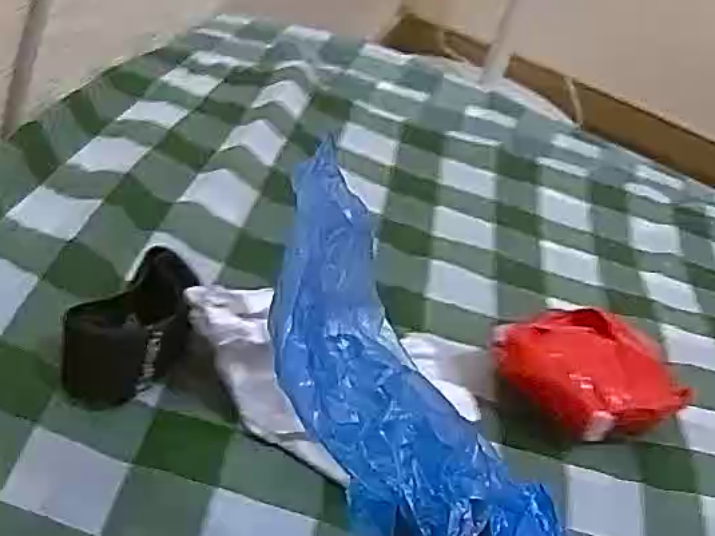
(1) Suppose the red wrapper gets bumped leftward in the photo. Does that move it toward the centre?
A) yes B) no
Solution: A)
(2) Poking the red wrapper so it moves away from the image's vertical centre line: right or left side?
A) left B) right
Solution: A)
